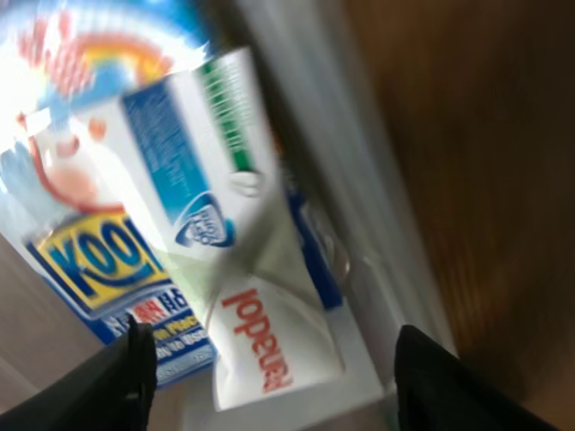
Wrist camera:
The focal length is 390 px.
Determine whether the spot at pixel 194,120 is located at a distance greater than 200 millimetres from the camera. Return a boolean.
false

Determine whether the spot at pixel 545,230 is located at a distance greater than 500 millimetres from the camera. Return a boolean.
false

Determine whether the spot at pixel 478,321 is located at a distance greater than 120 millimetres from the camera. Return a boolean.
true

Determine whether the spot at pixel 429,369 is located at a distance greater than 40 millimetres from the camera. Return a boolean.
true

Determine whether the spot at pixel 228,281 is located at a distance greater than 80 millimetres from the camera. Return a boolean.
true

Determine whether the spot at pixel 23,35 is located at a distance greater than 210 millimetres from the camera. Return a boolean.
false

